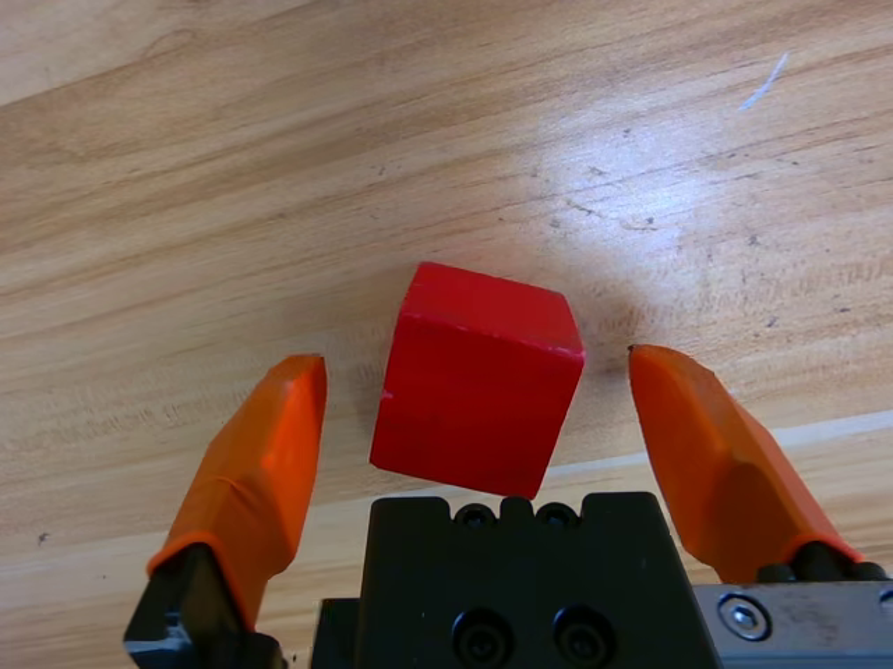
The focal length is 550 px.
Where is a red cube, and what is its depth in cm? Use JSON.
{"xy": [484, 365], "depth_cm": 10.6}
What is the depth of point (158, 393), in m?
0.172
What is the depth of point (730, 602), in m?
0.069
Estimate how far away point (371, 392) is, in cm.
16.6
